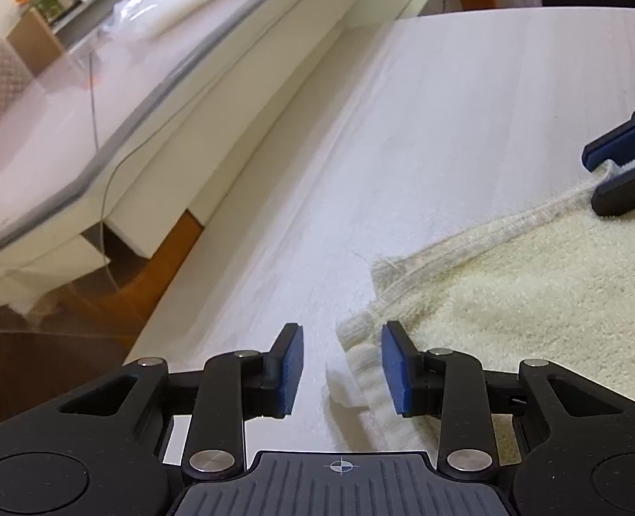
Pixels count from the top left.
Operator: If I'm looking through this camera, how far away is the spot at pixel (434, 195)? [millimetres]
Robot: Around 219 millimetres
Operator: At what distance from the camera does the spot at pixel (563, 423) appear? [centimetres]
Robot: Around 6.5 centimetres
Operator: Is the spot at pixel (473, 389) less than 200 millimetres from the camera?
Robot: Yes
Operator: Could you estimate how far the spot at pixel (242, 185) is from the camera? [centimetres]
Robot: Around 29.9 centimetres
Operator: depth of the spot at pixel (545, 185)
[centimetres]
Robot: Around 19.0 centimetres
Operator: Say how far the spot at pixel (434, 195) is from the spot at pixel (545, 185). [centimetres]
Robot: Around 5.8 centimetres
